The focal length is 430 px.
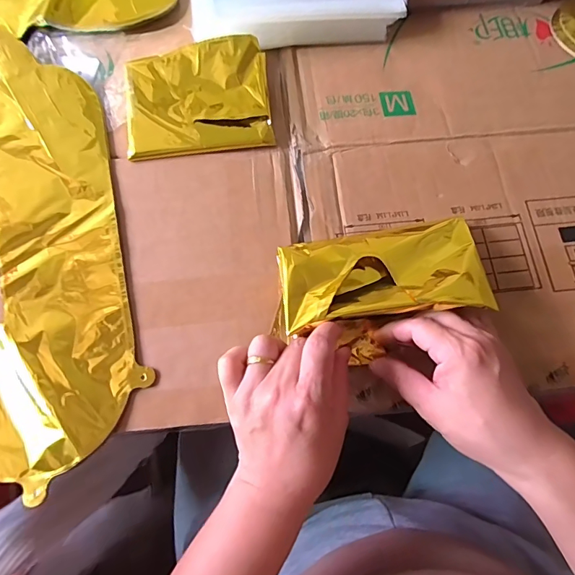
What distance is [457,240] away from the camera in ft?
1.148

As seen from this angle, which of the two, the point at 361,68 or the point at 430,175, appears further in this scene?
the point at 361,68

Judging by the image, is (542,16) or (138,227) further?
(542,16)

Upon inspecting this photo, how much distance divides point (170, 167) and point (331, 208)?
159 millimetres

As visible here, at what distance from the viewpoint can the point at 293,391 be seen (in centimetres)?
27.3

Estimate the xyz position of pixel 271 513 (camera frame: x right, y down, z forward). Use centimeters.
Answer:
(-1.0, 14.2, 26.9)

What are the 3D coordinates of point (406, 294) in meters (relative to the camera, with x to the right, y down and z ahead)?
(0.088, 0.005, 0.312)

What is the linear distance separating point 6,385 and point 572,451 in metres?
0.404

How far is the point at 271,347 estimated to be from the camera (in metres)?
0.301

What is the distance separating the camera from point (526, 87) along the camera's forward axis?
44.6 centimetres

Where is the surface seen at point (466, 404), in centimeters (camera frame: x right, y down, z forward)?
(11.5, 7.5, 27.0)

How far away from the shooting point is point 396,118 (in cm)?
42.5

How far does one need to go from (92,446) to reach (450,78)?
1.578 ft

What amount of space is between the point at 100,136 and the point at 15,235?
123 millimetres

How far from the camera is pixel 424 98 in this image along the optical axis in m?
0.437

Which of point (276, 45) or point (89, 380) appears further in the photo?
point (276, 45)

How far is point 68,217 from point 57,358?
131 millimetres

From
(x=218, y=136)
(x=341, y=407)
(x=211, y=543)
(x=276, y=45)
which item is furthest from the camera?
(x=276, y=45)

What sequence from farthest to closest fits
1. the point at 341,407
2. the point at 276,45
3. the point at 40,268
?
1. the point at 276,45
2. the point at 40,268
3. the point at 341,407

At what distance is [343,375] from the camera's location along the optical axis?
1.046 feet

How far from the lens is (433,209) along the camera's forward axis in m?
0.392

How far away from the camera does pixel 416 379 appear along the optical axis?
0.302 meters

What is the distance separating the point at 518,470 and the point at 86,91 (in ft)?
1.649
